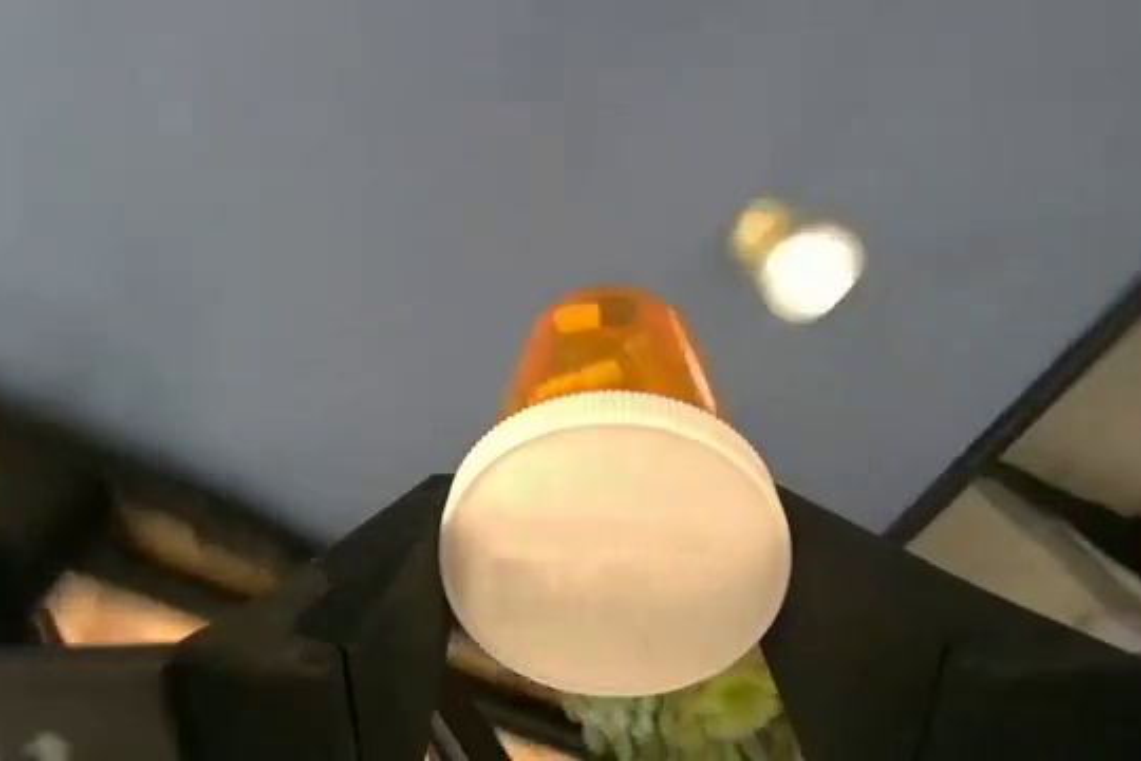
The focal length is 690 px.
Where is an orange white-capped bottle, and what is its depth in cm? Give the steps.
Position in the image: (609, 518)
Opposite edges: (449, 599), (736, 429)
Apparent span = √((736 - 449)² + (599 - 429)²) = 334 px
True span ≈ 4.3 cm
Depth = focal length × true span / apparent span = 690 × 4.3 / 334 = 8.9 cm
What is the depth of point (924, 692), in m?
0.063
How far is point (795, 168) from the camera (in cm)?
26.6
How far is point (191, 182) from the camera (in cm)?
26.0
